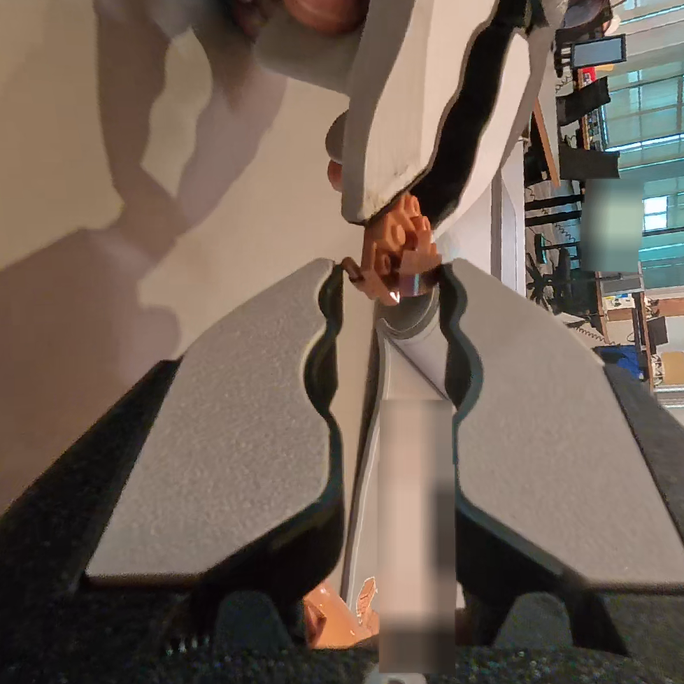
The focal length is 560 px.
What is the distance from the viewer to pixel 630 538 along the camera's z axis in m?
0.07

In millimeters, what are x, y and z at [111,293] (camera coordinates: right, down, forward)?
(-63, -15, 164)

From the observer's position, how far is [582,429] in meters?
0.08

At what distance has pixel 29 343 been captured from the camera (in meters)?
0.14

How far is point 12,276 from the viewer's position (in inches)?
5.52

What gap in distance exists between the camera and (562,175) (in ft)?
9.76

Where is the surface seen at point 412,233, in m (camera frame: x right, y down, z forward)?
(0.018, -0.028, 0.136)

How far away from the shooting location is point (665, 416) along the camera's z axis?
82mm

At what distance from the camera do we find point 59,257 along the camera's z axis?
0.494 feet

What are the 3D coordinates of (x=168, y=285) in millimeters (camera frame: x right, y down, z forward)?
(-53, -19, 183)

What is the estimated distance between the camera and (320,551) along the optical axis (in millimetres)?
75

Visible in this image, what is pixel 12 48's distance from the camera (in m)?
0.14
